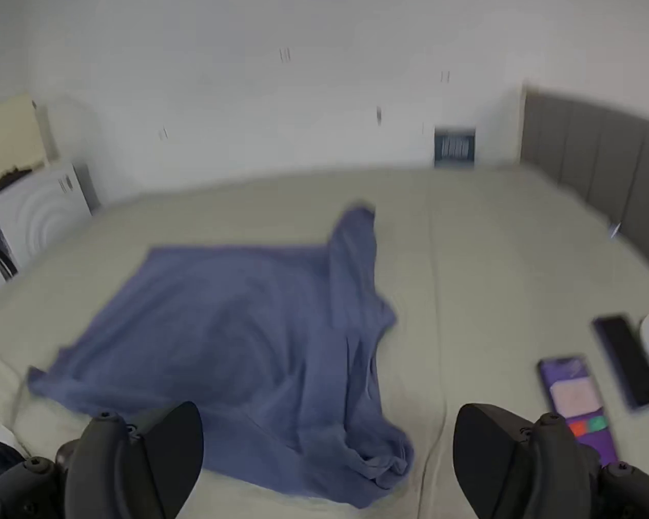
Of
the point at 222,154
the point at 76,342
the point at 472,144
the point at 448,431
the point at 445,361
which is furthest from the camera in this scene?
the point at 222,154

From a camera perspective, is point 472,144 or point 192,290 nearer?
point 192,290

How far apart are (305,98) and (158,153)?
77.0 centimetres

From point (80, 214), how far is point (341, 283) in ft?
5.276

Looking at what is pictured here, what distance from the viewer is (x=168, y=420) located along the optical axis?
0.076 m

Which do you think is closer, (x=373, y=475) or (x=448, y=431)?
(x=373, y=475)

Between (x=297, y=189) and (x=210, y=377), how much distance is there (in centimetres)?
70.0

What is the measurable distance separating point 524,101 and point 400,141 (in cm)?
54.7

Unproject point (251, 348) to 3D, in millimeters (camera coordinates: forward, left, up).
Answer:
(380, 101, -121)

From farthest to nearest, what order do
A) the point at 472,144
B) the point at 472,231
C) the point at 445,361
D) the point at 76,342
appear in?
the point at 472,144 > the point at 472,231 > the point at 76,342 > the point at 445,361

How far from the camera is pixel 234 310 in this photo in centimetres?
44.8

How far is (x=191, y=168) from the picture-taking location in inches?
49.80

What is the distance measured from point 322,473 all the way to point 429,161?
3.876ft

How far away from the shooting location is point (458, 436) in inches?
3.72

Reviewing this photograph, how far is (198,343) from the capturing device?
0.394m

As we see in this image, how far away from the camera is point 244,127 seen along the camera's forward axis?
3.751 ft

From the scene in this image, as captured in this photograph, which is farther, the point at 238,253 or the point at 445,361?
the point at 238,253

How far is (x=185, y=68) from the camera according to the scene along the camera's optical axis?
3.302 feet

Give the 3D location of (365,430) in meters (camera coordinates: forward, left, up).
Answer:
(0.259, -0.041, -0.172)

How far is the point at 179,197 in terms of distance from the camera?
1080 mm

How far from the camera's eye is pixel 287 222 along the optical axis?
2.318 feet

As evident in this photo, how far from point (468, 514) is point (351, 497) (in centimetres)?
11.5

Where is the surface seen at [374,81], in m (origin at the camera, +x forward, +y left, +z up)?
(0.993, -0.190, 0.693)
